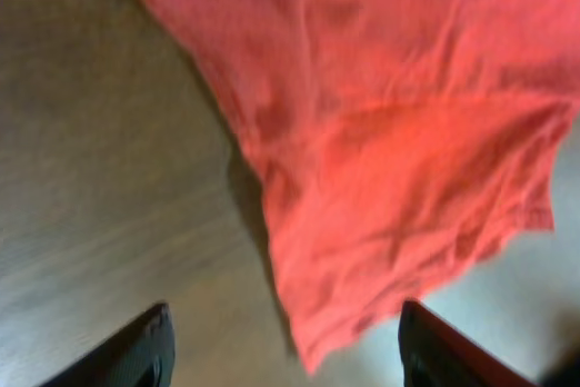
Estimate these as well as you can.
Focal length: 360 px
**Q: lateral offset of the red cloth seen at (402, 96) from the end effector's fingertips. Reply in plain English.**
The left-right offset of the red cloth with respect to the end effector is 2.1 in to the right.

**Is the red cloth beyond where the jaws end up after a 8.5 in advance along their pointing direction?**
No

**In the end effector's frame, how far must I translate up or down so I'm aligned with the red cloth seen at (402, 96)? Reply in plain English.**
The up/down move of the end effector in its own frame that lines it up with the red cloth seen at (402, 96) is 1.5 in up.

